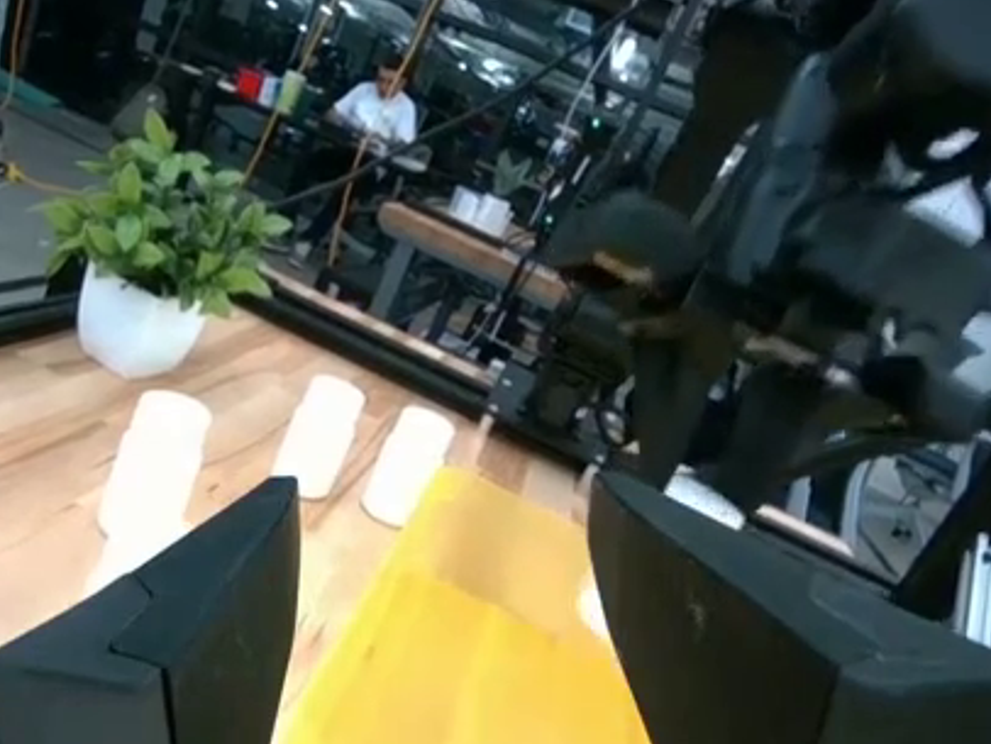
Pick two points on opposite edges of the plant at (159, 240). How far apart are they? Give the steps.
True size ~ 9.5 cm
Edges: (146, 290), (185, 151)
Size in pixels = sqrt((185 - 146)**2 + (290 - 151)**2) = 144 px
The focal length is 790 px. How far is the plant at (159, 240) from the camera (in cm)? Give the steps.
Distance from the camera = focal length * true size / size in pixels = 790 * 9.5 / 144 = 52.1 cm
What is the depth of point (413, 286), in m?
2.27
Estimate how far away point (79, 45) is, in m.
4.00
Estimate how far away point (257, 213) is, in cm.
55.9
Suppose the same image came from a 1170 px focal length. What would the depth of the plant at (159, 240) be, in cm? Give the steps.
Distance from the camera = focal length * true size / size in pixels = 1170 * 9.5 / 144 = 77.2 cm
